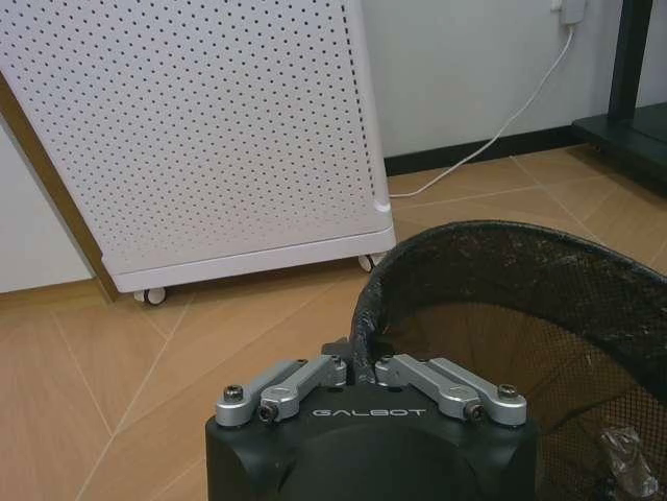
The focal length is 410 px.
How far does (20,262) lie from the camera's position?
0.856 m

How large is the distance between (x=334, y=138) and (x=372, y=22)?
0.557 metres

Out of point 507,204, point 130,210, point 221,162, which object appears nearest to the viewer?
point 221,162

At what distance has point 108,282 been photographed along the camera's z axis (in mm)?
888

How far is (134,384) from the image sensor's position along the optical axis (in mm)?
668

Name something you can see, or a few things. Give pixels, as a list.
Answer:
- white cable (459, 164)
- trash bin (491, 283)

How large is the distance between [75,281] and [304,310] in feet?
1.709

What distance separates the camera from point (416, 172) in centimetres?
120.6

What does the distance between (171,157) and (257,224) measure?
18.0 cm

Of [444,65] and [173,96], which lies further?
[444,65]

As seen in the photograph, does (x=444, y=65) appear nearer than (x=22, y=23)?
No

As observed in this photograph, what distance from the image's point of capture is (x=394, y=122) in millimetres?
1155

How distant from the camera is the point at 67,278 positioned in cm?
87.4

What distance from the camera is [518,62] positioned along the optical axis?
1.059m

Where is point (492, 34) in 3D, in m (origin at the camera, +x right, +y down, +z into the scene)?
(0.403, -0.561, 1.030)

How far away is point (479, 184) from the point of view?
3.491ft

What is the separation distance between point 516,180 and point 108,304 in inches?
40.04

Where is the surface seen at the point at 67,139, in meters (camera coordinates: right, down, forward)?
(-0.435, -0.191, 0.664)
